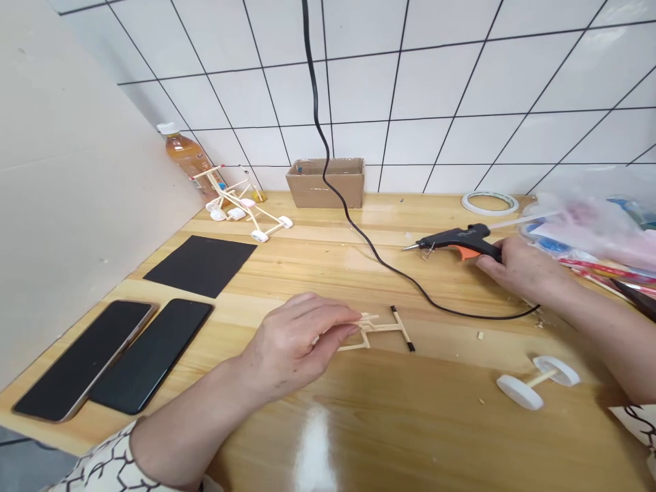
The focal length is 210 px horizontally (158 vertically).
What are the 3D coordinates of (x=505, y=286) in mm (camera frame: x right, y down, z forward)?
(208, 63, 259)

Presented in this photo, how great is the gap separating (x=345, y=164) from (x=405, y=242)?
0.779 ft

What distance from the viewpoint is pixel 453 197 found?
463 mm

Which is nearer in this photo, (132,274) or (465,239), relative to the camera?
(465,239)

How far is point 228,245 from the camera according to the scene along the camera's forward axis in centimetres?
50.6

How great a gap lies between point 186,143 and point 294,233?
29.4 centimetres

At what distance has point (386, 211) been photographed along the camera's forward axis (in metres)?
0.45

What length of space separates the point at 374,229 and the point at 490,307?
230 millimetres

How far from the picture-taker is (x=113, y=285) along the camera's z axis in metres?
0.36

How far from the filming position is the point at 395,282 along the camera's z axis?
1.058 feet

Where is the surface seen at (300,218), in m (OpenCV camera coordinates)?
(-0.059, -0.078, 0.460)

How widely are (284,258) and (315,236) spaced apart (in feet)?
0.27

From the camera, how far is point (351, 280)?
0.33 meters

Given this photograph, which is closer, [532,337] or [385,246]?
[532,337]

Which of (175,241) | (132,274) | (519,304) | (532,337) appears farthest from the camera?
(175,241)

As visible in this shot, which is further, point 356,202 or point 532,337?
point 356,202

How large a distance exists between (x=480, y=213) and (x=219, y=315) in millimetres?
515

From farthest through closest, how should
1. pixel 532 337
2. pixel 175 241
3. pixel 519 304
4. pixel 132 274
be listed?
pixel 175 241, pixel 132 274, pixel 519 304, pixel 532 337

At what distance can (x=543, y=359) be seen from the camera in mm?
227

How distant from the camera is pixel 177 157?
386 millimetres

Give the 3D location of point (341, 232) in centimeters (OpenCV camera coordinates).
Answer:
(2.6, -3.5, 41.3)

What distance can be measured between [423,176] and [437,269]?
26.8 centimetres

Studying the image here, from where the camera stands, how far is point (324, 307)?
0.581ft
